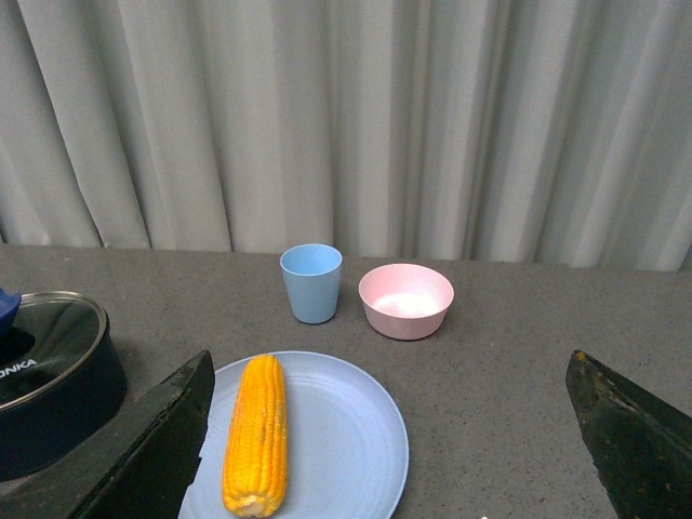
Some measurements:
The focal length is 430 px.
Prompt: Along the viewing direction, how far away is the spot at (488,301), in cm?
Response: That's 60.6 centimetres.

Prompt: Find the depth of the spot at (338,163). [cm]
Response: Roughly 67.4 centimetres from the viewpoint.

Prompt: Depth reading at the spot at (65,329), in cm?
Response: I'd estimate 47.9 centimetres.

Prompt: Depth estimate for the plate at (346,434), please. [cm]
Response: It's roughly 40.9 centimetres from the lens.

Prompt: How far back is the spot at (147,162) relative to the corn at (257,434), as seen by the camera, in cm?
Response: The spot at (147,162) sits 31.5 centimetres further back.

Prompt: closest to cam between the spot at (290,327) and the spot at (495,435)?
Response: The spot at (495,435) is in front.

